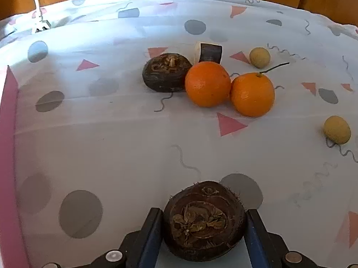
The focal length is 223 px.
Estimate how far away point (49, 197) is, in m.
0.117
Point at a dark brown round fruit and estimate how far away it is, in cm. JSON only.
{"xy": [204, 224], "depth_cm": 10.0}
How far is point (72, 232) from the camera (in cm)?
10.8
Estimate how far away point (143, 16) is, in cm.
25.1
